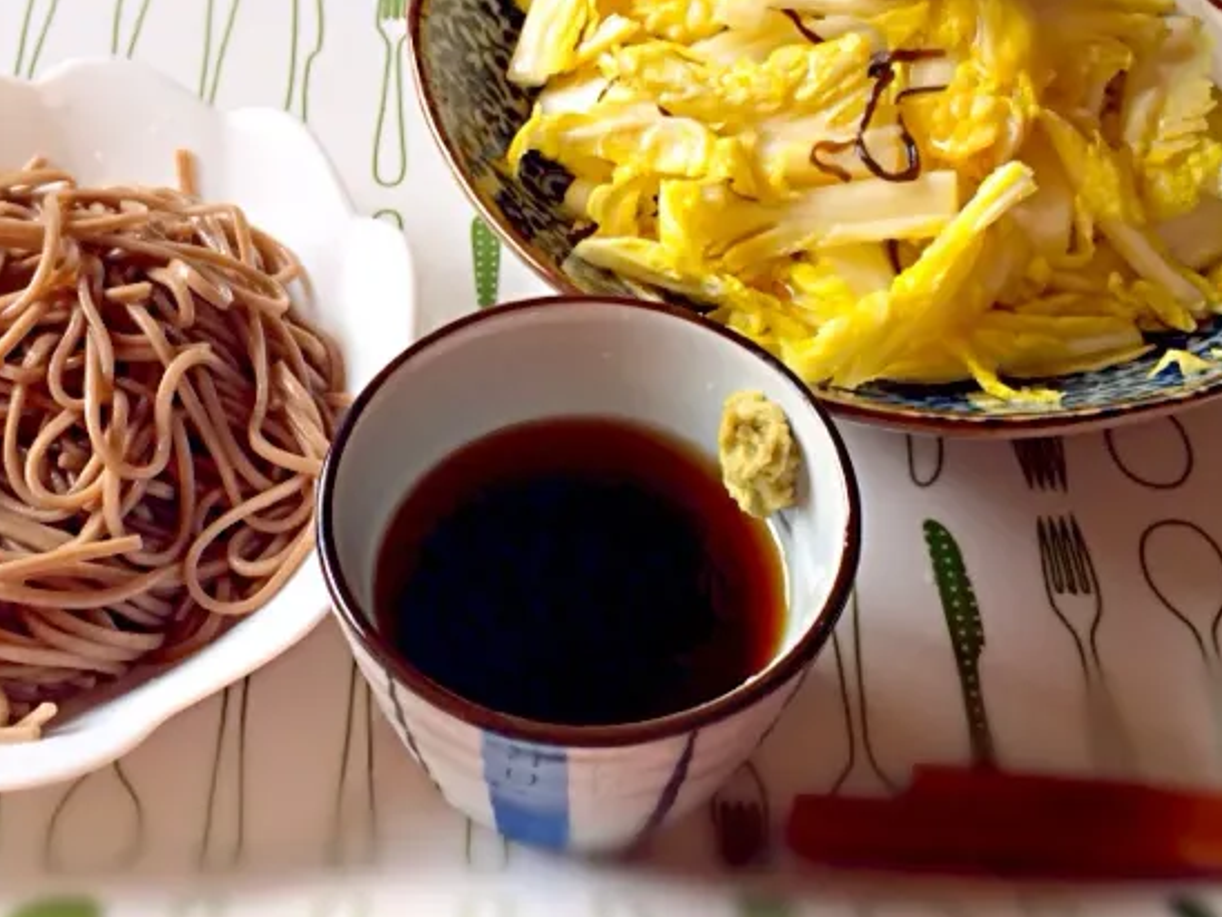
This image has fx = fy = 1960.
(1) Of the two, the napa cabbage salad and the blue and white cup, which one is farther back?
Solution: napa cabbage salad
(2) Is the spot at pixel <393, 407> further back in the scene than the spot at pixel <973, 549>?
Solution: No.
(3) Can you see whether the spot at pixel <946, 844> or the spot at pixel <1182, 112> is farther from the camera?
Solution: spot at pixel <1182, 112>
